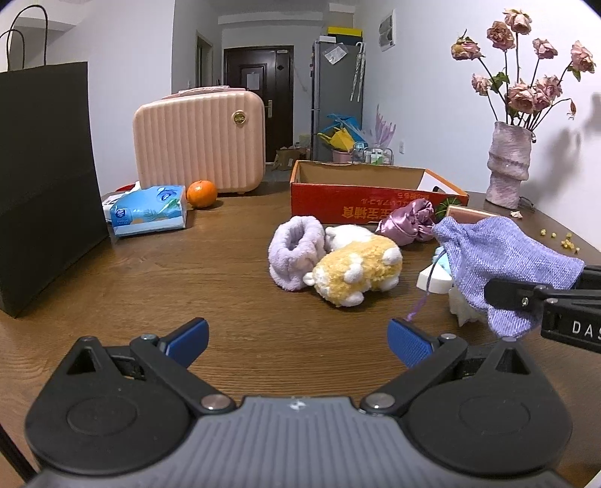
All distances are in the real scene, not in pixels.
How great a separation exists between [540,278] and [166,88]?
301.8 centimetres

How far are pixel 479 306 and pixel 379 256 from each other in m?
0.13

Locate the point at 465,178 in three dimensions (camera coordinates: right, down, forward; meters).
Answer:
(0.809, -0.355, 1.167)

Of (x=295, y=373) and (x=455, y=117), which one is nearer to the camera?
(x=295, y=373)

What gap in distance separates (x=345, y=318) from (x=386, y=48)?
2.55 m

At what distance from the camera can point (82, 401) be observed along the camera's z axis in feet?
0.15

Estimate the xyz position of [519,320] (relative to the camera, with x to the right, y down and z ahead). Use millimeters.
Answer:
(142, 45, 136)

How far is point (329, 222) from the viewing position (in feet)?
1.58

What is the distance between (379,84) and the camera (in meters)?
2.23

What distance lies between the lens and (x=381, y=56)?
6.701 ft

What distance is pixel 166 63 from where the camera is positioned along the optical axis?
2074 mm

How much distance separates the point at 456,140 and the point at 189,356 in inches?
59.59

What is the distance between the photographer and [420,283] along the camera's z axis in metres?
0.32

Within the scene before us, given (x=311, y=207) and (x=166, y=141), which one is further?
(x=166, y=141)

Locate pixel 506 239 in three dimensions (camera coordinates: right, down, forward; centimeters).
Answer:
(15.1, -0.9, 16.4)

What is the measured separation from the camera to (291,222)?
353 millimetres

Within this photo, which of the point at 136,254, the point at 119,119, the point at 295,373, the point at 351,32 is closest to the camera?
the point at 295,373

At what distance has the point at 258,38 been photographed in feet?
12.15

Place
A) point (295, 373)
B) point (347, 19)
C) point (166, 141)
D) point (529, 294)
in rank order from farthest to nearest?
point (347, 19), point (166, 141), point (295, 373), point (529, 294)

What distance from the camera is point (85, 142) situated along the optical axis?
1.102ft

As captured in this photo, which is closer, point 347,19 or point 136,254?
point 136,254

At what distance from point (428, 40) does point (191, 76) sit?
2.69 m

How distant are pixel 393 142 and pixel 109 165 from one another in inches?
114.24
